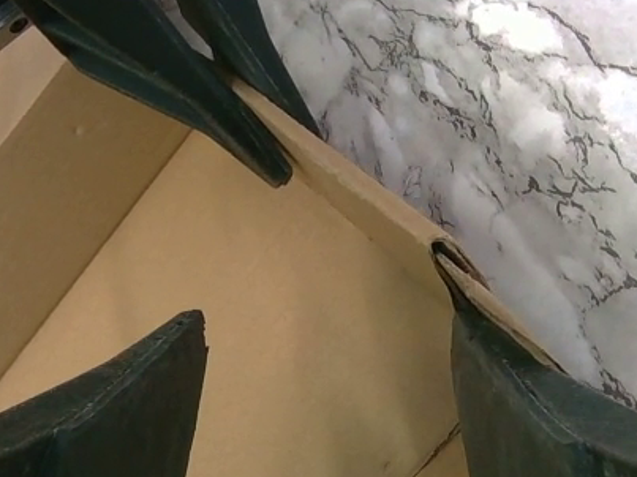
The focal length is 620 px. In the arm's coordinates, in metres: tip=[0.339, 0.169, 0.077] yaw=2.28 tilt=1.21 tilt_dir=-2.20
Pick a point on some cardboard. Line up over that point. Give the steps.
Cardboard: pixel (89, 221)
Spot straight below the gripper: (411, 344)
Gap right in the picture ≈ -0.142 m
Gap up in the picture ≈ 0.061 m
Picture right, in the arm's axes = (cos(yaw), sin(yaw)) = (cos(2.28), sin(2.28)) = (-0.651, 0.759)
Picture up, in the arm's axes = (-sin(yaw), cos(yaw)) = (-0.759, -0.651)
Move = gap right * picture right + gap up * picture up = -0.142 * (-0.651, 0.759) + 0.061 * (-0.759, -0.651) = (0.046, -0.147) m
Goal = tip + move = (0.339, 0.169) + (0.046, -0.147) = (0.385, 0.022) m
Distance to move = sqrt(0.046^2 + (-0.147)^2) = 0.154 m
Already lined up (within 0.02 m)? 0.154 >= 0.02, so no
